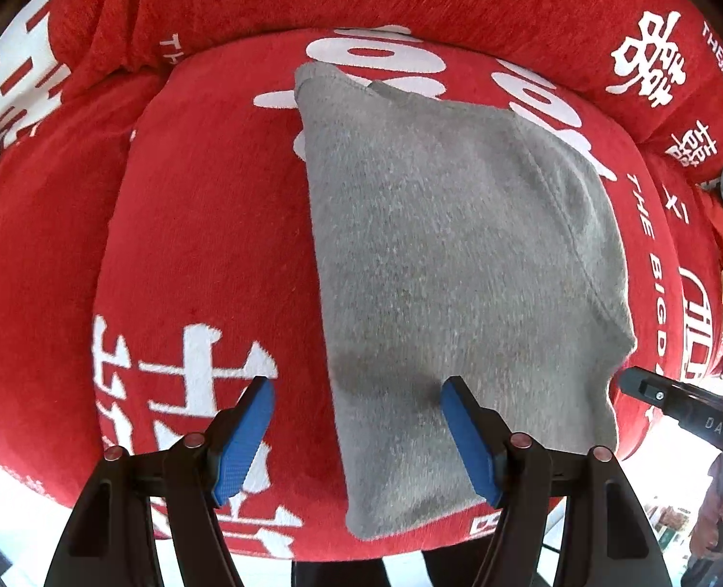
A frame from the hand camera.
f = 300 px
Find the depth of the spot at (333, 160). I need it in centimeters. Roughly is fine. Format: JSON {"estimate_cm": 14}
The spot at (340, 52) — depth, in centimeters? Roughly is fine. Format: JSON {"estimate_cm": 22}
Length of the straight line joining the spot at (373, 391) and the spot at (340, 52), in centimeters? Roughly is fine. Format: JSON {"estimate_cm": 29}
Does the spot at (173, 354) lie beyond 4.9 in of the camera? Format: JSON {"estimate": true}
